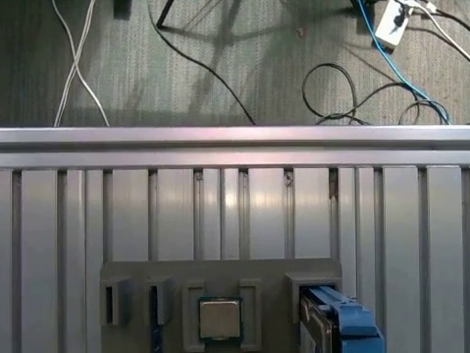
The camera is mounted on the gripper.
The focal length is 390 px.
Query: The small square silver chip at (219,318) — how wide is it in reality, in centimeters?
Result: 3.3 cm
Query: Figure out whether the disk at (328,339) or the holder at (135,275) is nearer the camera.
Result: the disk
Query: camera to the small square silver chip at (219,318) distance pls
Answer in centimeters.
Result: 32.0 cm
